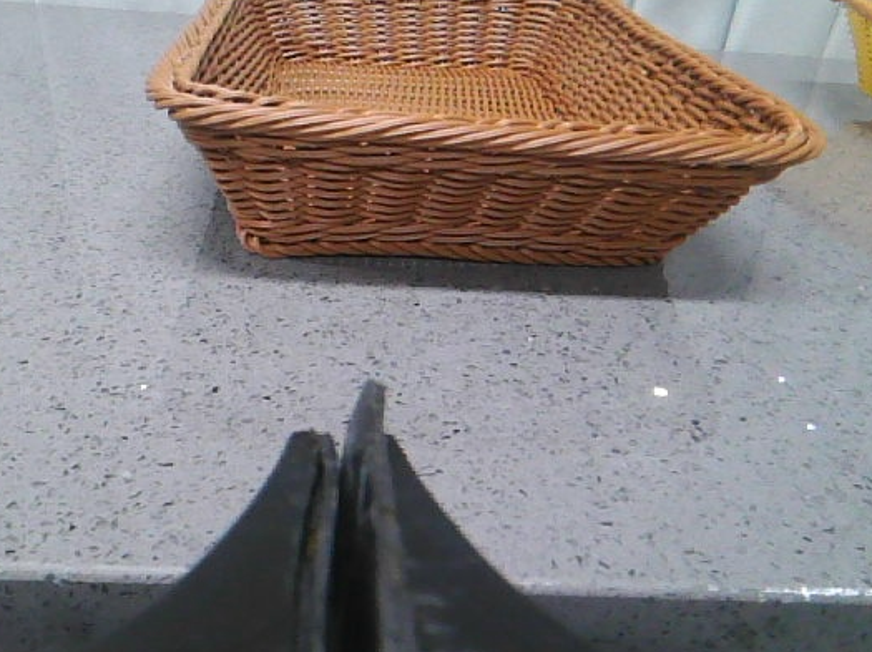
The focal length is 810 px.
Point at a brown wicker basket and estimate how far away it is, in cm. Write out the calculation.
Location: (484, 178)
Edge pixels: (156, 107), (817, 125)
Apparent size = √((817 − 156)² + (125 − 107)²) = 661 px
True size ≈ 23.2 cm
Depth = focal length × true size ÷ apparent size = 810 × 23.2 ÷ 661 = 28.4 cm
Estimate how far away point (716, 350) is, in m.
0.282
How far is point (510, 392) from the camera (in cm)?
25.2
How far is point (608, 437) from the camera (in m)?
0.235
